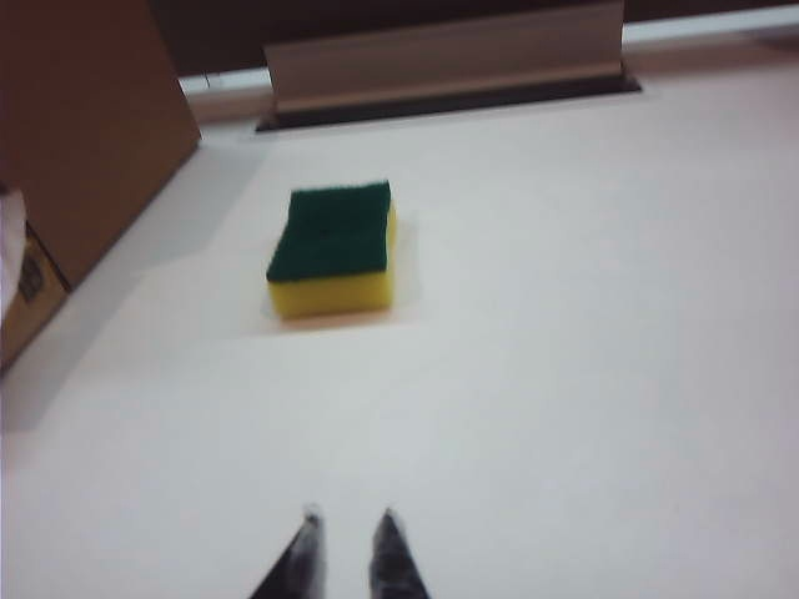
[INFO] gripper advance to level with the sponge at <331, 250>: 9.4 inches
[INFO] the box at <88, 124> along-axis offset from the fingertips: 13.6 inches
[INFO] the sponge at <331, 250> L/R of the fingertips: Left
